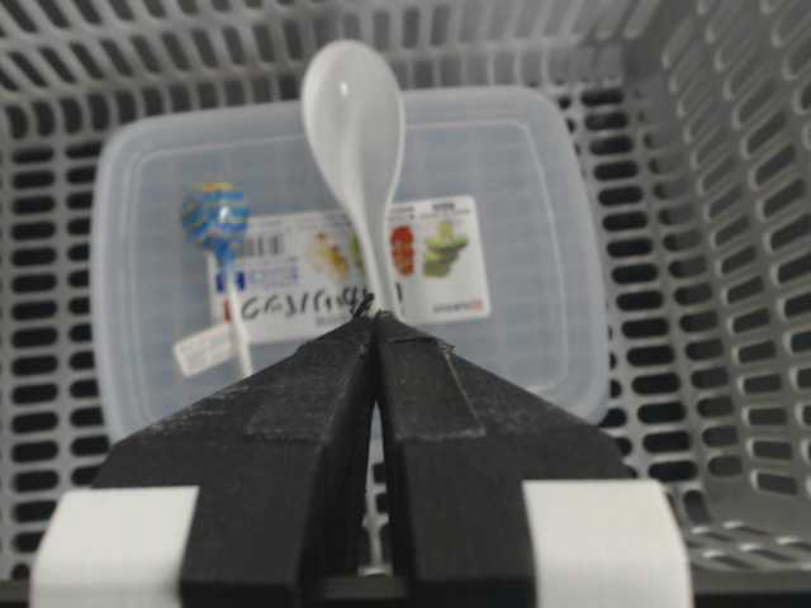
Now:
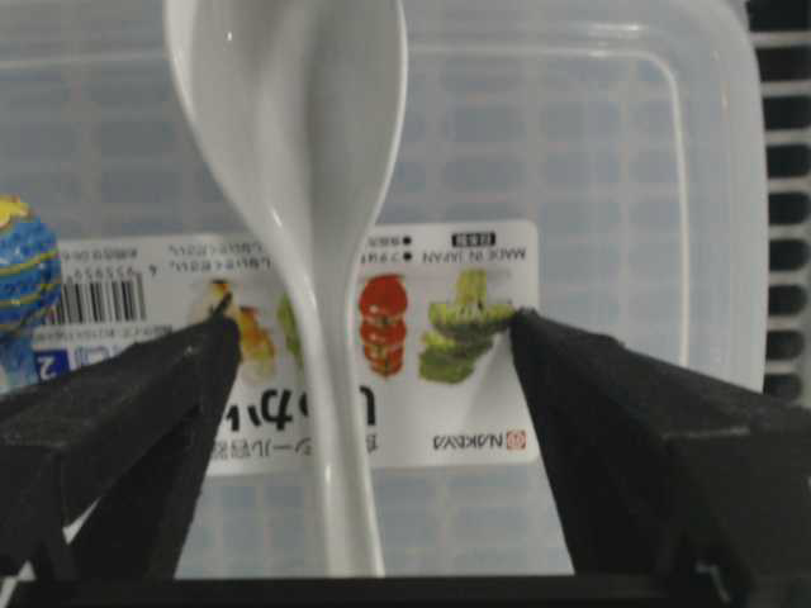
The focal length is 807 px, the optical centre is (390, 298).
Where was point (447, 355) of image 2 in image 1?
[437, 262]
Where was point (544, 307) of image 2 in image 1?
[482, 237]
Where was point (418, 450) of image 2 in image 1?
[426, 313]
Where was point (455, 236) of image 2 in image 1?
[435, 205]
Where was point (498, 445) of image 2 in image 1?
[468, 308]
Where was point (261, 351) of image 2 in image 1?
[341, 268]
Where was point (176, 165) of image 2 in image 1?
[300, 182]
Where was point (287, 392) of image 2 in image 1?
[355, 288]
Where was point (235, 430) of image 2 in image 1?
[329, 310]
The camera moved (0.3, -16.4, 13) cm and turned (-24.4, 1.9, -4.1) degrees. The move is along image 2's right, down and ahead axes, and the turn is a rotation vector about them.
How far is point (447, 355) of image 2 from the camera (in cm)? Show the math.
Match in image 1: (437, 262)
Lens distortion: small
With the camera's turn undone = (437, 262) rotated by (24.4, -1.9, 4.1) degrees = (430, -109)
Parallax in y = -109 − 355 = -464 px
Pixels from centre = -109 − 298 = -407 px
Depth = (focal length × move down − pixels from centre × move ahead) / parallax = (807 × (-16.4) − (-407) × 13) / (-464) = (-13234.8 − (-5291)) / (-464) = -7943.8 / (-464) = 17.1 cm
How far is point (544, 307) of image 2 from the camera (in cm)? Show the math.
Match in image 1: (482, 237)
Lens distortion: small
With the camera's turn undone = (482, 237) rotated by (24.4, -1.9, 4.1) degrees = (483, -136)
Parallax in y = -136 − 307 = -443 px
Pixels from centre = -136 − 298 = -434 px
Depth = (focal length × move down − pixels from centre × move ahead) / parallax = (807 × (-16.4) − (-434) × 13) / (-443) = (-13234.8 − (-5642)) / (-443) = -7592.8 / (-443) = 17.1 cm
